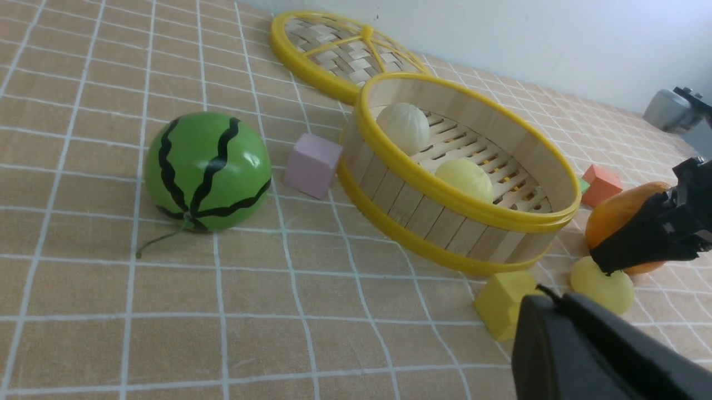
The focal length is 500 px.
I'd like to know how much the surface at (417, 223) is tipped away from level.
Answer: Approximately 87°.
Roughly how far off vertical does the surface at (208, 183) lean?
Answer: Approximately 28°.
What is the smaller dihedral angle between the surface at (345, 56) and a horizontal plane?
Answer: Approximately 12°.
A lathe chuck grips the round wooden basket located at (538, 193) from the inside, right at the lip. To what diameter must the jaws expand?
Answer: Approximately 0.214 meters.
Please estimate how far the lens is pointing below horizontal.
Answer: Approximately 34°.
